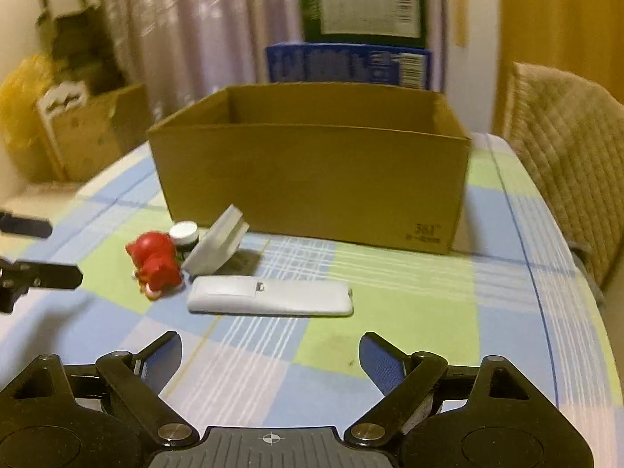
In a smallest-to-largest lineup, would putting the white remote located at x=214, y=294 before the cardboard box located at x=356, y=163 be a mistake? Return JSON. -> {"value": "no"}
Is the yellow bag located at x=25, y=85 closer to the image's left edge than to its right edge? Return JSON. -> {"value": "yes"}
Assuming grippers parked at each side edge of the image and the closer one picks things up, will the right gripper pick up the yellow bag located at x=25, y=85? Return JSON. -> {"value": "no"}
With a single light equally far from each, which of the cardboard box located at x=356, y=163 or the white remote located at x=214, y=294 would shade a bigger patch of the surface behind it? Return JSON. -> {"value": "the cardboard box"}
